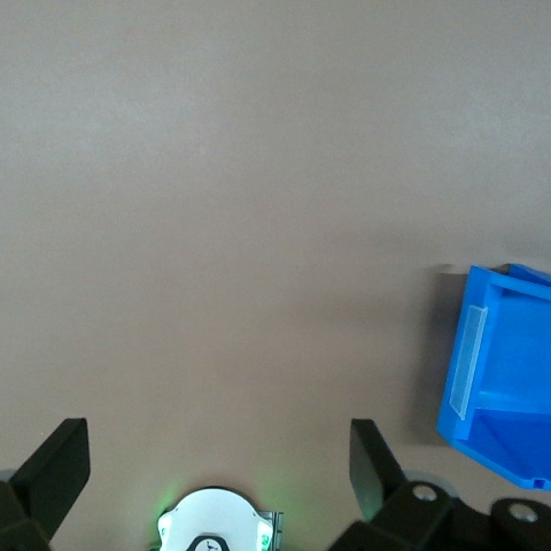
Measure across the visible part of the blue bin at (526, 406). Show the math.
Physical span ≈ 25.7 cm
Edge pixels: (521, 486), (543, 273)
Span in the image = √((543 - 521)² + (486 - 273)²) = 214 px
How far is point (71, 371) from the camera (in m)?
0.666
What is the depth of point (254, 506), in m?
0.705
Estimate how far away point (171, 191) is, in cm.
59.3
